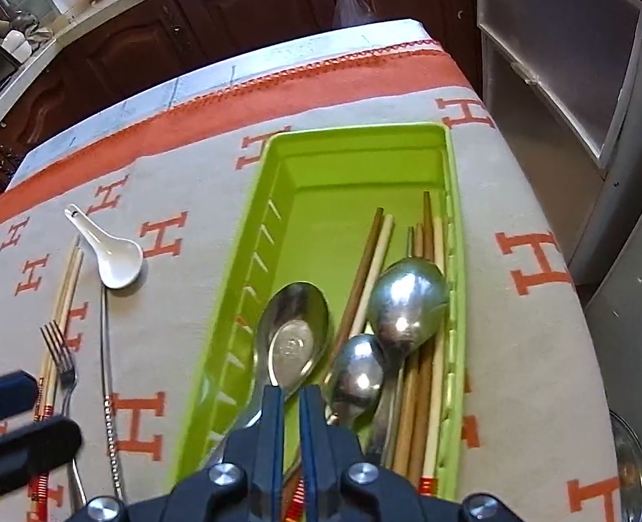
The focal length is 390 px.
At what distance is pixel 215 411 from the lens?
171 millimetres

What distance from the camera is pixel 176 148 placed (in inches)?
14.41

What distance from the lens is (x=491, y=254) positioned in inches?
8.63

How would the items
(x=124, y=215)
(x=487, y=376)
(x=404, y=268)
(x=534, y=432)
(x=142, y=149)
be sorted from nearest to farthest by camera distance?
(x=534, y=432), (x=487, y=376), (x=404, y=268), (x=124, y=215), (x=142, y=149)

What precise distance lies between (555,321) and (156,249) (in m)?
0.282

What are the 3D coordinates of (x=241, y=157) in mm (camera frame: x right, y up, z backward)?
(-68, 91, -327)

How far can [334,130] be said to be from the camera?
24.3 cm

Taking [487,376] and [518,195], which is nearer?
[487,376]

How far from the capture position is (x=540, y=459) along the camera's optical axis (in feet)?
0.490

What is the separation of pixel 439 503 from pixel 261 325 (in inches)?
6.07

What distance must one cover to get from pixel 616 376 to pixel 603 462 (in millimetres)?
577

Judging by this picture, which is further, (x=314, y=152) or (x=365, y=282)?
(x=314, y=152)

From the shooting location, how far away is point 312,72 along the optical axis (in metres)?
0.385

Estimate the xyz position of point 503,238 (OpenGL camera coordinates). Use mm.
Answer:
(113, 15, -223)

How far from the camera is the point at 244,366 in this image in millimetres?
199

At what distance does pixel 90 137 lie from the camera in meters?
0.465

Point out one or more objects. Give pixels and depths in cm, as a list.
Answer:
- white ceramic spoon (117,260): 28.8 cm
- green tray (355,153): 25.2 cm
- fork (61,358): 25.0 cm

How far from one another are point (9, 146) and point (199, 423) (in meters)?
0.831
